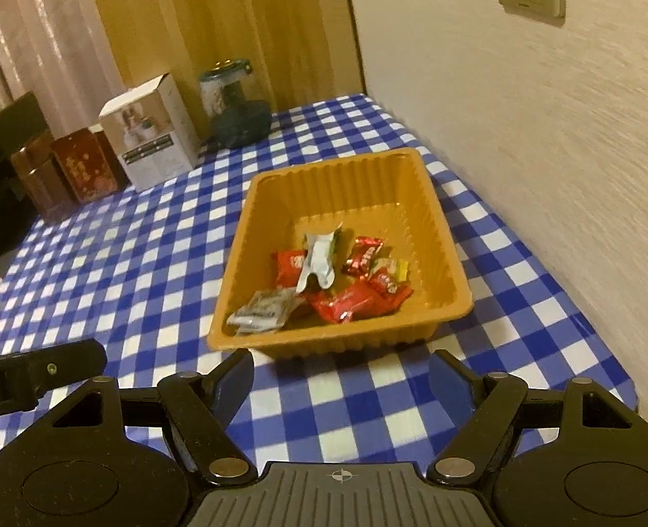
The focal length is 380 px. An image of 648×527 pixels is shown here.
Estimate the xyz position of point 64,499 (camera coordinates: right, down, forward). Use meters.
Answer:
(-0.041, 0.036, 0.041)

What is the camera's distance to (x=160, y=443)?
285 millimetres

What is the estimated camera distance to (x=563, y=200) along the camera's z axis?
29.6cm

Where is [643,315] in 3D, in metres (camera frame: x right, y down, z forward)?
(0.246, 0.041, 0.220)

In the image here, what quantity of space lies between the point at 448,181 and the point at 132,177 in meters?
0.58

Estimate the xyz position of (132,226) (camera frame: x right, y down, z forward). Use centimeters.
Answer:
(-33.3, -6.4, 61.1)

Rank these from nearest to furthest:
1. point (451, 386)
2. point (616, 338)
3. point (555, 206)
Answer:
point (451, 386) → point (616, 338) → point (555, 206)

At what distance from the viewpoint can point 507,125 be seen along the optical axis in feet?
1.14

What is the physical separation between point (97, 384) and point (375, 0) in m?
0.70

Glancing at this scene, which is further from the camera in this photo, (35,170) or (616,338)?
(35,170)

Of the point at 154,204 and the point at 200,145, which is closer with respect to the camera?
the point at 154,204

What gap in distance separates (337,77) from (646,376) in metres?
0.79

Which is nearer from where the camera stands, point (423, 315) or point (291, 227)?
point (423, 315)

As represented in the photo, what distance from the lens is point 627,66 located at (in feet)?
0.56

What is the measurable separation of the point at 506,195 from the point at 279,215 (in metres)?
0.28

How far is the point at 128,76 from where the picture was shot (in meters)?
0.67

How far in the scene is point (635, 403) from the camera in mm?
227

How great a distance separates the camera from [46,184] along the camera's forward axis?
65.2 centimetres

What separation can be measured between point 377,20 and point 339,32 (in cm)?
15.7

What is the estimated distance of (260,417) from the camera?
0.31m

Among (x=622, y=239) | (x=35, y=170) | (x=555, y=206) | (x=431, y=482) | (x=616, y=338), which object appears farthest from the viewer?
(x=35, y=170)

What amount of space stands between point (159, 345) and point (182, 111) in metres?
0.52

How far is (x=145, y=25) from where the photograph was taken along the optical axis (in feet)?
2.00
